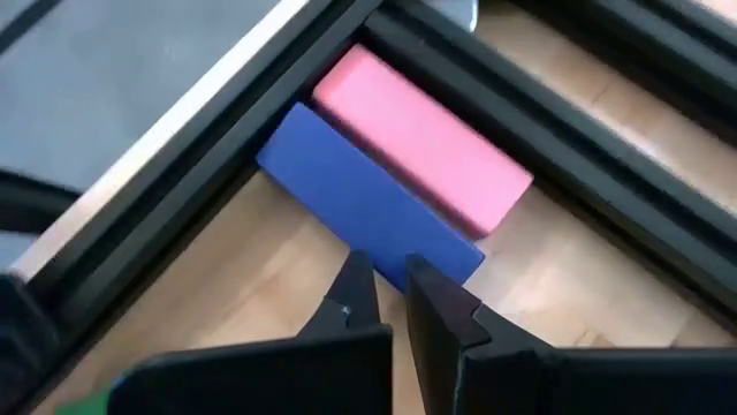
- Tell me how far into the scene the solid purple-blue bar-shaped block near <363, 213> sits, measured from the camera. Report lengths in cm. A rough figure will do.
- Looks like 11 centimeters.
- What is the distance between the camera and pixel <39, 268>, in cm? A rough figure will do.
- Around 11 centimeters.
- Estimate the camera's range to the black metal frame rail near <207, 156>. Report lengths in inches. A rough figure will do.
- It's roughly 5 inches from the lens.
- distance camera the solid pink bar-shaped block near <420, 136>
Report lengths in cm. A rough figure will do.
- Close to 12 centimeters.
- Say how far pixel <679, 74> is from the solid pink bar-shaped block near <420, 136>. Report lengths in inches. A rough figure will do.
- They're about 3 inches apart.
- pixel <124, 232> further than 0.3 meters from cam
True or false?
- False.
